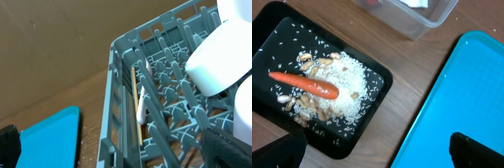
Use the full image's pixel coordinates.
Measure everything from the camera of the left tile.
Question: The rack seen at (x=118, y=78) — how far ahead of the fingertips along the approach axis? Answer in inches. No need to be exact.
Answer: 10 inches.

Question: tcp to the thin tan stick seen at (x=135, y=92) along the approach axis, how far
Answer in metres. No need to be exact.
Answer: 0.27 metres.

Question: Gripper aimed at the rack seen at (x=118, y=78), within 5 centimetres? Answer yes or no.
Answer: No.

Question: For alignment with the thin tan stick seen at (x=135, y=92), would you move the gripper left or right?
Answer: Right.

